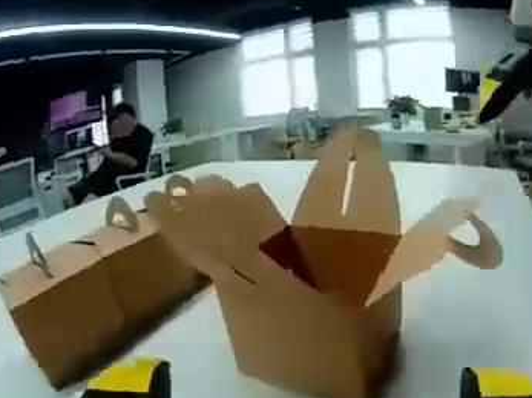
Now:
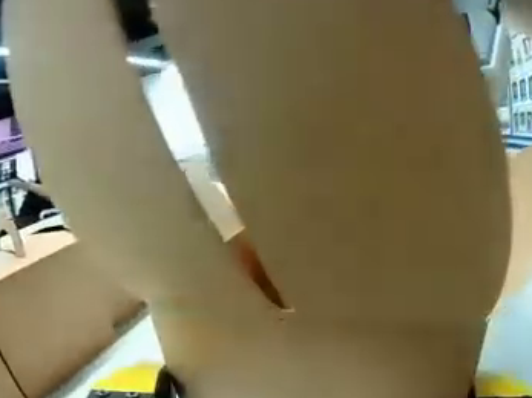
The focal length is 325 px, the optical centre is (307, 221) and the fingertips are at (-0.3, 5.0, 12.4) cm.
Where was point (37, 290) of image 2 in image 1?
[148, 254]
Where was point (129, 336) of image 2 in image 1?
[206, 291]
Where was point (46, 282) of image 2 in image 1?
[155, 249]
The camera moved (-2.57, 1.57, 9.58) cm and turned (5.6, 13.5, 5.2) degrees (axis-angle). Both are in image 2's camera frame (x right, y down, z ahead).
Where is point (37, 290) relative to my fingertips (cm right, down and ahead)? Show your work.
Same point in image 1: (148, 254)
Lens distortion: too large to triangulate
Depth by eye ≈ 14.8 cm
Right of the camera ≈ -17.0 cm
Down from the camera ≈ 4.3 cm
From the fingertips = (right, down, depth) − fingertips = (-17.0, 4.3, 14.8) − (-0.3, 5.0, 12.4) = (-16.7, -0.7, 2.4) cm
Between the fingers? no
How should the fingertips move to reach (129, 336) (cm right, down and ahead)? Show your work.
Same point in image 1: (206, 291)
Lens distortion: too large to triangulate
Depth by eye ≈ 21.2 cm
Right of the camera ≈ -13.7 cm
Down from the camera ≈ 8.9 cm
From the fingertips = (right, down, depth) − fingertips = (-13.7, 8.9, 21.2) − (-0.3, 5.0, 12.4) = (-13.4, 3.9, 8.8) cm
Between the fingers? no
